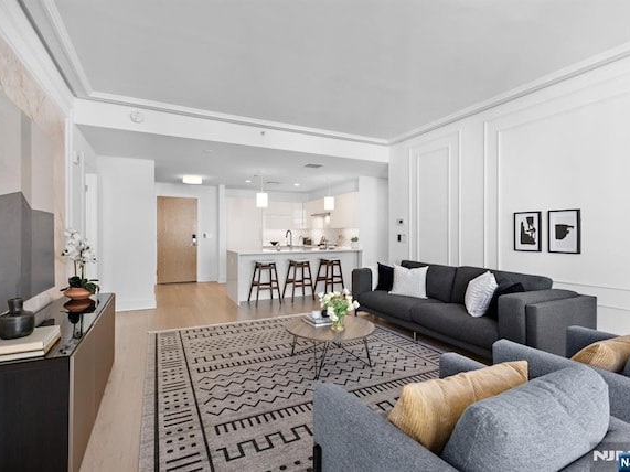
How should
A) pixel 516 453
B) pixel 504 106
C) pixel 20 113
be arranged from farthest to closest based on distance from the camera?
pixel 504 106 → pixel 20 113 → pixel 516 453

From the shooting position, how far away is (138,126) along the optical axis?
3996 mm

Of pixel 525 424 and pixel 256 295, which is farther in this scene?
pixel 256 295

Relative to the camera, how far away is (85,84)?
339 centimetres

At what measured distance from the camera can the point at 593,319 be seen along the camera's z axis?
3002 mm

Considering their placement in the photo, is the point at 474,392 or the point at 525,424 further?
the point at 474,392

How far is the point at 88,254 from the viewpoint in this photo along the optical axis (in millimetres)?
2614

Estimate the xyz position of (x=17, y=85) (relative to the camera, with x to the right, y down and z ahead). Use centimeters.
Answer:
(-199, -101, 218)

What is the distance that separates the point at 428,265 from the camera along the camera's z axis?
4.49 metres

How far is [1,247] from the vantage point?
181 cm

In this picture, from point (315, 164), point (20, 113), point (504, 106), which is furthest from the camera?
point (315, 164)

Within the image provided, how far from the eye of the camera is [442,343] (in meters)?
3.72

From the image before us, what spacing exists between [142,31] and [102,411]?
2.86 m

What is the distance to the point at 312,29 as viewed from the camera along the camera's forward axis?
2627 millimetres

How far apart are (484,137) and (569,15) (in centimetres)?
180

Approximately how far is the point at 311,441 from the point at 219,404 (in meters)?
0.79

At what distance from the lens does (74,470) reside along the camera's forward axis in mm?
1607

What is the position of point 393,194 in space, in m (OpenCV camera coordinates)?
(1.35, -0.72, 5.82)

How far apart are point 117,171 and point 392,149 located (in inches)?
178

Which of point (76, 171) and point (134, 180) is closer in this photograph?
point (76, 171)

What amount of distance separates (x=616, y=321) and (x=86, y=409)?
4.27 meters

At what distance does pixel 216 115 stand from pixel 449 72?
9.15 feet

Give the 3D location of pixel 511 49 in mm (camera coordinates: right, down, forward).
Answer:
(1716, -1638, 2967)
